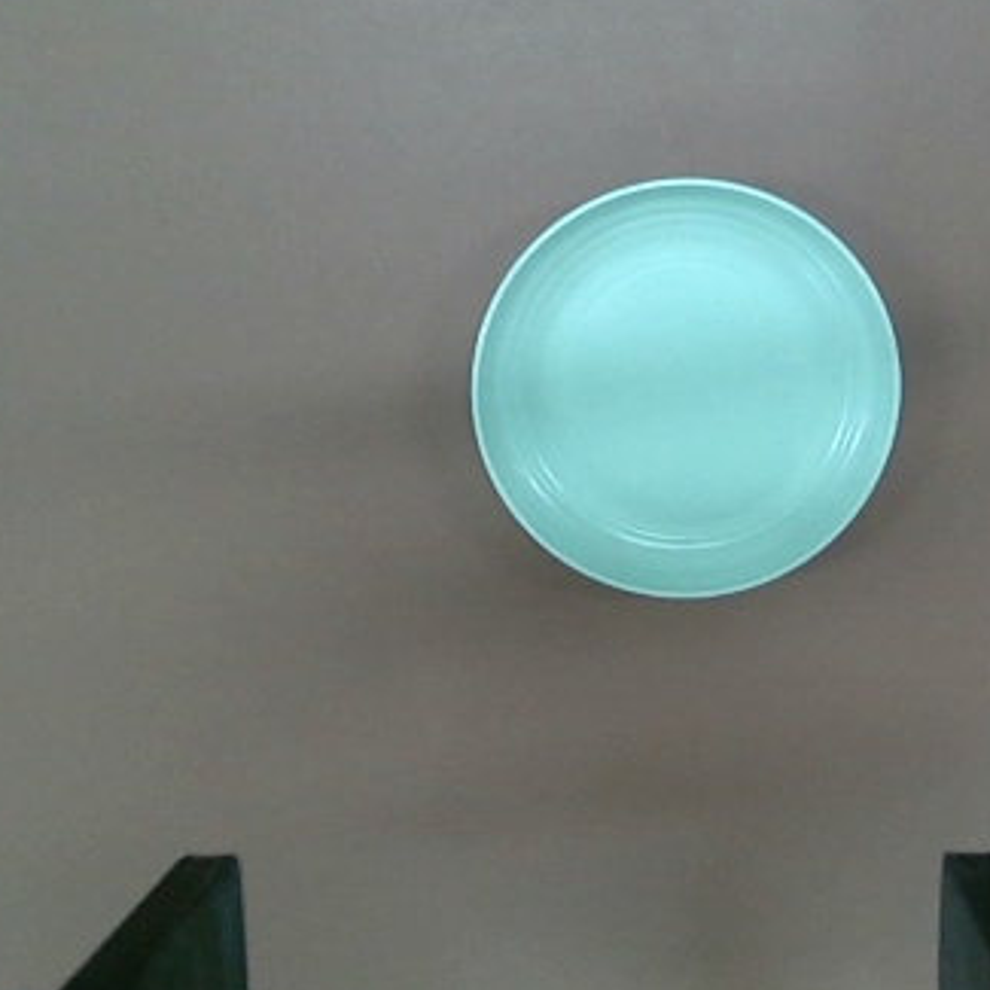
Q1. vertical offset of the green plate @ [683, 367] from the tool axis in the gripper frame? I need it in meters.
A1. up by 0.058

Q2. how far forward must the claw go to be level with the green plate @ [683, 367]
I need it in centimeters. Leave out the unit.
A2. 40.8

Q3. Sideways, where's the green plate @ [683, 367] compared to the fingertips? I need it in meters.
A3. right by 0.016

